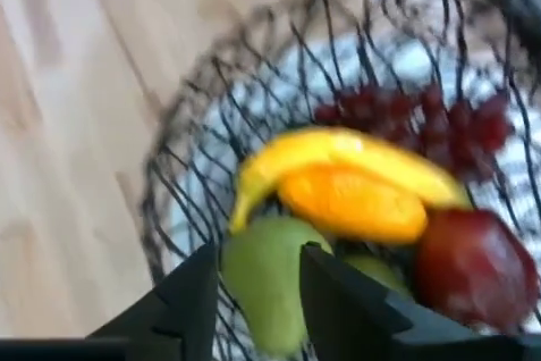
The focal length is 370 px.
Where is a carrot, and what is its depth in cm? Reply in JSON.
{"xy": [353, 203], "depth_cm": 26.7}
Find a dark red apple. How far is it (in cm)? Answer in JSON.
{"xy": [471, 266], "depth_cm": 24.6}
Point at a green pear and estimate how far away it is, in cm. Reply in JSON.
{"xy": [267, 282], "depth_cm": 23.7}
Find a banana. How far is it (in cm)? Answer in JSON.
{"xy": [347, 152], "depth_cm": 27.8}
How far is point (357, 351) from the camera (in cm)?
6.8
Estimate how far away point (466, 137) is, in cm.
28.2
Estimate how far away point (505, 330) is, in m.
0.25
